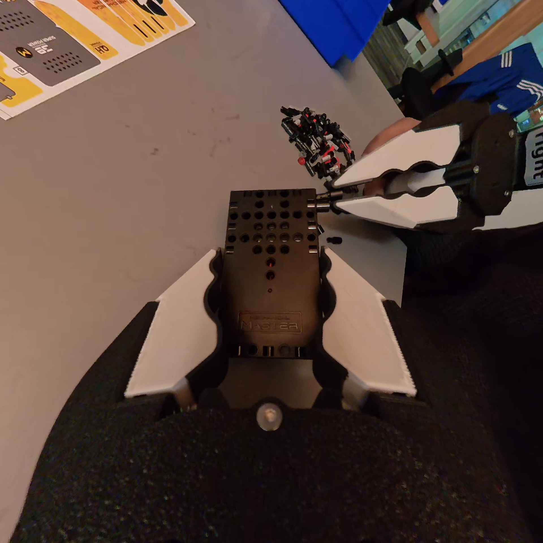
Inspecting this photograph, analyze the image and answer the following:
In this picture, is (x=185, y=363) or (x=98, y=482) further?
(x=185, y=363)

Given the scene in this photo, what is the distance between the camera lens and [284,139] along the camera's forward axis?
0.238 metres

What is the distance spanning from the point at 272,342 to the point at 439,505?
8.1cm

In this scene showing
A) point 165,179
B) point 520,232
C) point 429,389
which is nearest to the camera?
point 429,389

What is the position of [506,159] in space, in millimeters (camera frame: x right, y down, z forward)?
(180, -86, 175)

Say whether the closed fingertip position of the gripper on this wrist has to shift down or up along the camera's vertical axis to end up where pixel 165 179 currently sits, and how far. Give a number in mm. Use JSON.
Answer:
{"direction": "up", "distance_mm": 46}

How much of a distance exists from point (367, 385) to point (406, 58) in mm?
6151

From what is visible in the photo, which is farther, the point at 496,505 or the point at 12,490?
the point at 12,490

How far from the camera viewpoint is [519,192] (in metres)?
1.882

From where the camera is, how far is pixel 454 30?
386.6 cm

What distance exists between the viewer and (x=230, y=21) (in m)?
0.242

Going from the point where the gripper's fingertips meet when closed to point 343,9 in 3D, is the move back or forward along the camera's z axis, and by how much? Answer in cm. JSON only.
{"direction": "forward", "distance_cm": 15.3}

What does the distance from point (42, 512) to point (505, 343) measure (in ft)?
0.968

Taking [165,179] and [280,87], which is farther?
[280,87]

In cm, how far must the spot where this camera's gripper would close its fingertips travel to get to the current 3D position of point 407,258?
26.8

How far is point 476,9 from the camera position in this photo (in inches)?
145.20

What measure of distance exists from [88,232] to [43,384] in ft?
0.231

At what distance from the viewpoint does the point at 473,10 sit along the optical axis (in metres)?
3.715

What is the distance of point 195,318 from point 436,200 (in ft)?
0.598

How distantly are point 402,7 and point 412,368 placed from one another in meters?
1.656

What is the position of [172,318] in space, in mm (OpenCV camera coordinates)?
(-36, 17, 83)

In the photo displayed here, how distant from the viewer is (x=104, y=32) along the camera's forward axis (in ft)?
0.505

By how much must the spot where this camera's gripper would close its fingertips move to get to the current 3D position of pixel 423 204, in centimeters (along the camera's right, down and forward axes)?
(10.8, -3.3, 1.0)

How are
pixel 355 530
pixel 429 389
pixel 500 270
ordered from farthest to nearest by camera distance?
pixel 500 270 → pixel 429 389 → pixel 355 530

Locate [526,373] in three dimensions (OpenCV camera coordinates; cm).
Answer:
(20.2, 8.1, 18.1)

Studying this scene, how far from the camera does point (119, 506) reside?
4.0 cm

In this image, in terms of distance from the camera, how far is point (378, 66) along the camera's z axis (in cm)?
308.6
